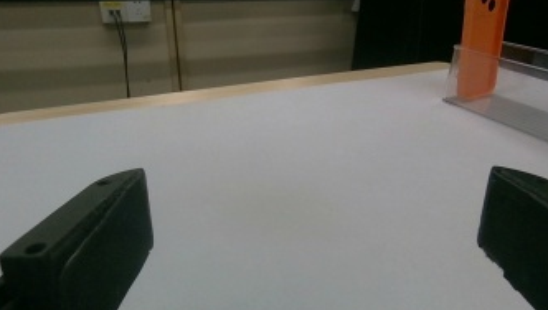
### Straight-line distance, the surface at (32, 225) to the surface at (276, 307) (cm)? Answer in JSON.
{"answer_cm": 17.1}

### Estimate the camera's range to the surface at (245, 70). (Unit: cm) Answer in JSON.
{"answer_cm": 167.3}

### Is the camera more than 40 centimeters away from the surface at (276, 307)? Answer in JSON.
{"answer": false}

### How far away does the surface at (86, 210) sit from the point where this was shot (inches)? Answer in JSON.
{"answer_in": 2.8}

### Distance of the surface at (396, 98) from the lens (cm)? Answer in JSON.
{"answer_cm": 48.2}

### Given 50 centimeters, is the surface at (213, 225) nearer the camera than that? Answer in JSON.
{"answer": true}

